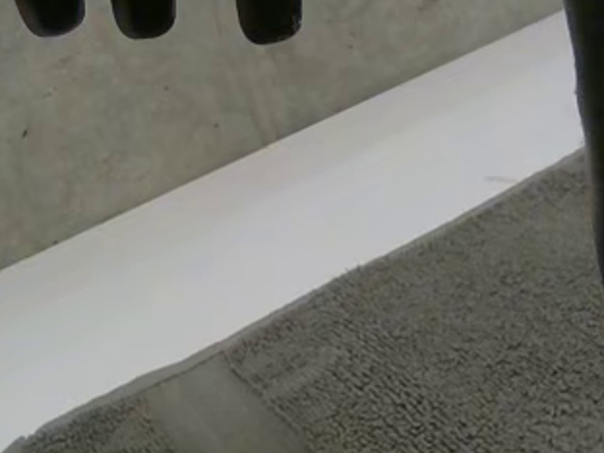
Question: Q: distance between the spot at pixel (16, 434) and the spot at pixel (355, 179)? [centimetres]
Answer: 29.3 centimetres

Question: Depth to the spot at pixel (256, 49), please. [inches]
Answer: 28.4 inches

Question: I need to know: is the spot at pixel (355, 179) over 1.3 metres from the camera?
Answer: no

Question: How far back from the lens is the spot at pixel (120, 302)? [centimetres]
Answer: 48.0 centimetres

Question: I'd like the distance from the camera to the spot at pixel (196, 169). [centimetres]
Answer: 71.7 centimetres

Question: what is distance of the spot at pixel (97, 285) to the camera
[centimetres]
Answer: 53.1 centimetres

